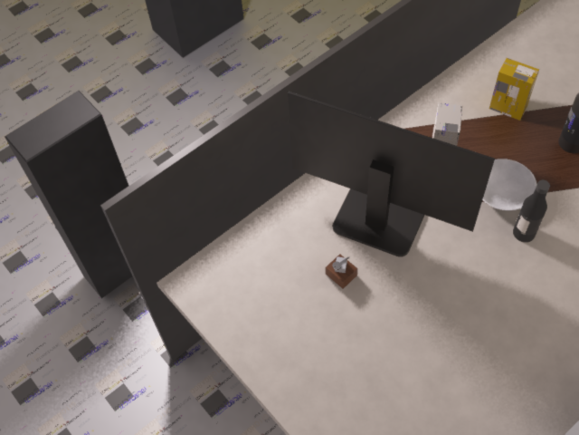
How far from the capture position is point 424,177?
1.940 m

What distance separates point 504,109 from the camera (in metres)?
2.357

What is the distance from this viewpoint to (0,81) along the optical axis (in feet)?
11.963

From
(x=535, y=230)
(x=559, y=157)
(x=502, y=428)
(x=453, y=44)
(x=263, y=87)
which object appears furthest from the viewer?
(x=263, y=87)

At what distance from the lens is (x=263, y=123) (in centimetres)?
226.7

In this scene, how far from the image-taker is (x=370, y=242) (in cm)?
215.9

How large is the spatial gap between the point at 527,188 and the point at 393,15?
2.087ft

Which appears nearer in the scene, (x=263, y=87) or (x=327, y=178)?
(x=327, y=178)

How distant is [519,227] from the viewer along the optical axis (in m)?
2.109

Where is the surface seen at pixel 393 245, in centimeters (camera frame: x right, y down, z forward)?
(27.7, 7.4, 215.1)

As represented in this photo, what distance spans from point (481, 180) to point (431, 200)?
18.3cm

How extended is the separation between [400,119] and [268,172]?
430 mm

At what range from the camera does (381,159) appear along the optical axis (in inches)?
77.13

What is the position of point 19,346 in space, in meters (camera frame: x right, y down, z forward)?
(-0.994, 0.475, 2.964)

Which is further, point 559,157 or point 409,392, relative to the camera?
point 559,157

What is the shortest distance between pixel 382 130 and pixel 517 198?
56.7 cm

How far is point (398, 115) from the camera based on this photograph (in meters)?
2.391
